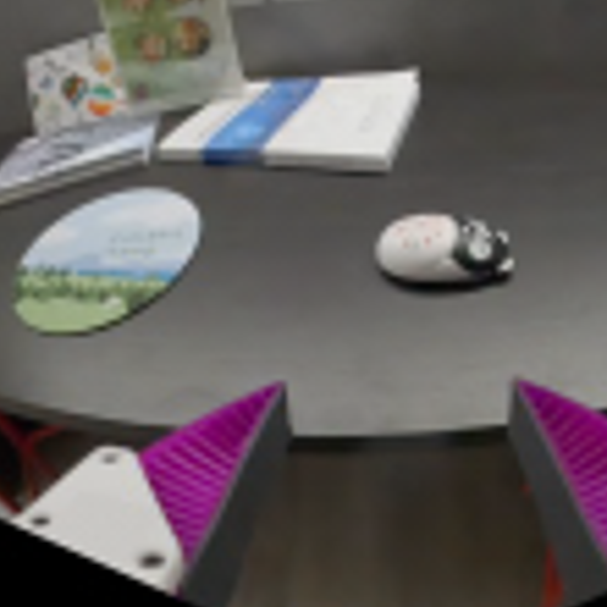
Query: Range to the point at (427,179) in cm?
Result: Roughly 47.1 cm from the viewpoint.
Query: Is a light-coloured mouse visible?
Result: Yes.
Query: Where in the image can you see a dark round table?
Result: (598,184)
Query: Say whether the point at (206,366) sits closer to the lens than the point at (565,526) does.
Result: No.
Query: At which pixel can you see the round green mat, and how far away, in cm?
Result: (107,262), 44.4 cm
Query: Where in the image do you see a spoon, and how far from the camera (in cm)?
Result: This photo doesn't show any spoon.
